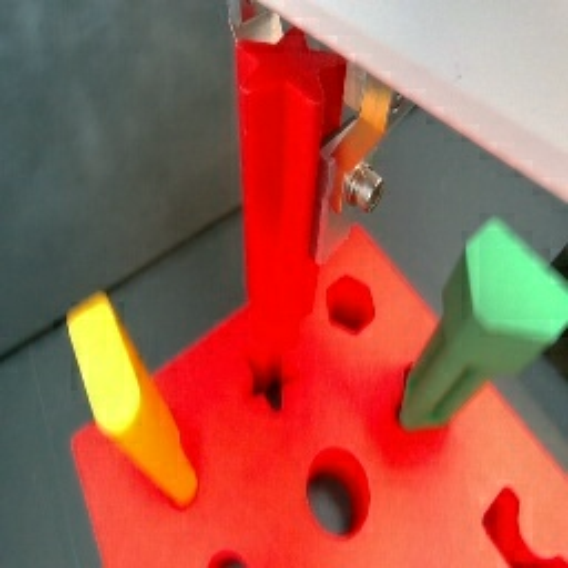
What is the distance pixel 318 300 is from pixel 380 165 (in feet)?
0.644

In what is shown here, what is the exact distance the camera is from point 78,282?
0.966 feet

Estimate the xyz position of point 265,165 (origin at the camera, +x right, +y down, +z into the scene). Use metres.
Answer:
(-0.004, -0.030, 0.116)

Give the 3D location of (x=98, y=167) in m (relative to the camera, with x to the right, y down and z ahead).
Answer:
(-0.150, -0.075, 0.290)

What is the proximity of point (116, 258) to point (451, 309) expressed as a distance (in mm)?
268

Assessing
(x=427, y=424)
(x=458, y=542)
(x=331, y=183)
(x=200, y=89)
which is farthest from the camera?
(x=200, y=89)

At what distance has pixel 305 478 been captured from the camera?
0.198 metres

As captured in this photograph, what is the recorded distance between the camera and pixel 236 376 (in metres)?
0.224

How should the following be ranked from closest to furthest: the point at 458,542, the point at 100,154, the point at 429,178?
the point at 458,542
the point at 100,154
the point at 429,178

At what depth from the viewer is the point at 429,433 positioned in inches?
8.25

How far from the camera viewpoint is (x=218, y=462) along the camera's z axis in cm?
20.2

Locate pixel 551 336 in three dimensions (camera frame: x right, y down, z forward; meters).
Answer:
(0.100, 0.014, 0.126)

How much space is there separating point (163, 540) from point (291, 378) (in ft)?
0.335

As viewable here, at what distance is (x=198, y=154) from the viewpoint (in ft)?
1.064

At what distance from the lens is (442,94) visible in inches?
2.63

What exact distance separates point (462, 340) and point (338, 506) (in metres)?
0.139

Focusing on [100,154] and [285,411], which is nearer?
[285,411]

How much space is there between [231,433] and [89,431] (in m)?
0.086

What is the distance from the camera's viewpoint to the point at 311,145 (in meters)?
0.107

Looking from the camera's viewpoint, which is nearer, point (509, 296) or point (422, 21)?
point (422, 21)

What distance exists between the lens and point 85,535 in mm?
227

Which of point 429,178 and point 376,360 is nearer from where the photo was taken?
point 376,360

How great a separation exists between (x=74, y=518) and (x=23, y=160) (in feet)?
0.667
